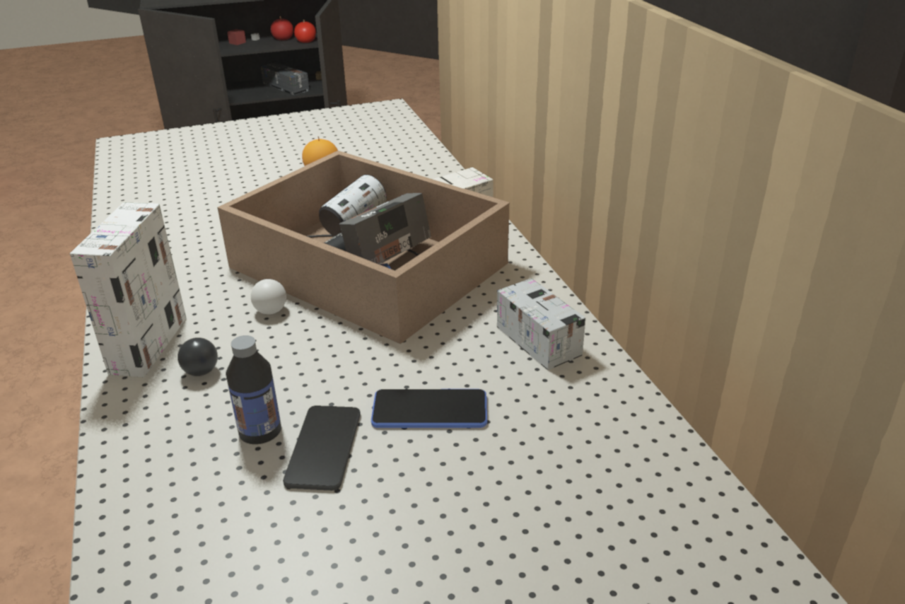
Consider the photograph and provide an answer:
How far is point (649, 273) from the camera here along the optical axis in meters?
1.34

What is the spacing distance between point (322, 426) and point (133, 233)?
0.38 metres

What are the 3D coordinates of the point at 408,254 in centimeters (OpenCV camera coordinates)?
(-8.0, -8.7, 148.2)

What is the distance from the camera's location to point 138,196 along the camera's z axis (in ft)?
5.62

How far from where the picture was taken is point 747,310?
1104 mm

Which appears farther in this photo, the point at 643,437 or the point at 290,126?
the point at 290,126

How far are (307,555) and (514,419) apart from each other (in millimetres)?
334

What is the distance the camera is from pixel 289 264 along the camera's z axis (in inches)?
52.71

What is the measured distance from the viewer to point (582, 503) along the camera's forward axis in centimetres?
97.8

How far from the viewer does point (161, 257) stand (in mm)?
1228

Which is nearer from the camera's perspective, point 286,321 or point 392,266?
point 286,321

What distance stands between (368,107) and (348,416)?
1230 millimetres

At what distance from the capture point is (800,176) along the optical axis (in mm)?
958

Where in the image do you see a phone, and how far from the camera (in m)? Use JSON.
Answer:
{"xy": [322, 448], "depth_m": 1.053}

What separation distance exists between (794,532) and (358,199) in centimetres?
88.4

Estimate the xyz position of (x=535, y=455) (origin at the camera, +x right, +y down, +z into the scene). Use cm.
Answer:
(10.7, 19.7, 104.8)

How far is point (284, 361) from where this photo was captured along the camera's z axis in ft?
4.02

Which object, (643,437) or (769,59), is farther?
(643,437)
